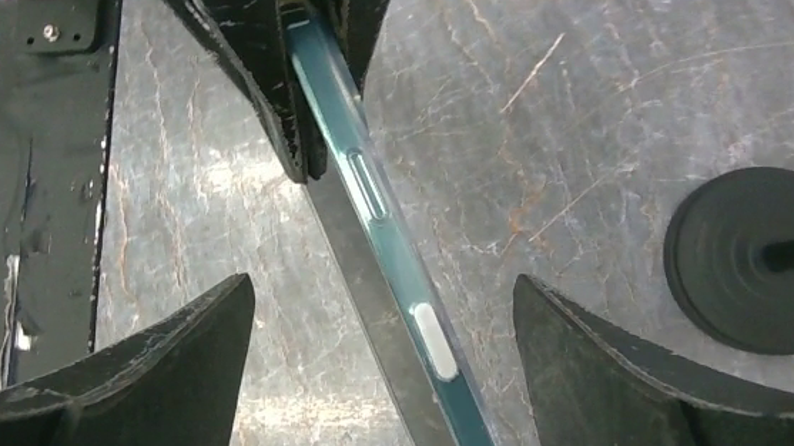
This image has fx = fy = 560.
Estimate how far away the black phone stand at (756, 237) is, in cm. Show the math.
True size ≈ 11.0 cm
Opposite edges: (756, 167), (756, 352)
Apparent size = 352 - 167 = 185 px
Depth = focal length · true size / apparent size = 560 · 11.0 / 185 = 33.3 cm
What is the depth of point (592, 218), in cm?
35.7
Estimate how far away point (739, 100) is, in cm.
35.5
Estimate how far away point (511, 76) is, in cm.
38.0
